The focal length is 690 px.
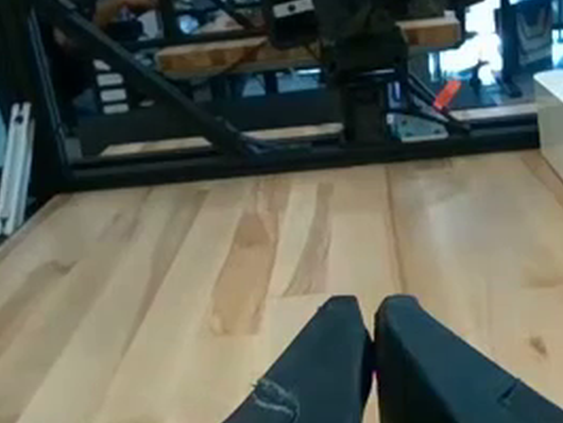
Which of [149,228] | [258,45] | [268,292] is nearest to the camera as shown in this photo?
[268,292]

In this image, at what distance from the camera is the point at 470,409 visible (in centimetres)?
6.8

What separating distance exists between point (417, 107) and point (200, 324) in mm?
417

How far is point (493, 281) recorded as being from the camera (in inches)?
18.85

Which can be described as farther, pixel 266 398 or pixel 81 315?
pixel 81 315

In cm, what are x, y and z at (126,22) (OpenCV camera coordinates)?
(-50.7, -62.2, 230.0)

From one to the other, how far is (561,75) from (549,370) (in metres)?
0.434

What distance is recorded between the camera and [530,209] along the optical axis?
58.4 centimetres

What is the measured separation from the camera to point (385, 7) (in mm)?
563

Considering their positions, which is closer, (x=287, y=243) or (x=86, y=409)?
(x=86, y=409)

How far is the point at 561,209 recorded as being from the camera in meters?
0.575

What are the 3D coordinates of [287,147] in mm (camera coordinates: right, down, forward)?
(8, -72, 780)

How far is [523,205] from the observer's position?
23.47 inches

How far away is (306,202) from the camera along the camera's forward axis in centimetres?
67.2

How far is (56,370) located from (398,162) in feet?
1.418

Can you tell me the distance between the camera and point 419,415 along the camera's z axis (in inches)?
3.04

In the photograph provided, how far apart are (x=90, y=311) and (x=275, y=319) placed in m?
0.146

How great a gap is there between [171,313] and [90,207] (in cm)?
28.4

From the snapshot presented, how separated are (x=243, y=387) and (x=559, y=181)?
0.387 metres

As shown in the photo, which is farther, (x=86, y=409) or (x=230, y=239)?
(x=230, y=239)

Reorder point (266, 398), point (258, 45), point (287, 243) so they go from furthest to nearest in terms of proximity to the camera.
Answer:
point (258, 45)
point (287, 243)
point (266, 398)

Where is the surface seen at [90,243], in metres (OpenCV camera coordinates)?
(-0.176, 0.030, 0.647)

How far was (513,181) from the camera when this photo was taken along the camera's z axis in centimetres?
64.8
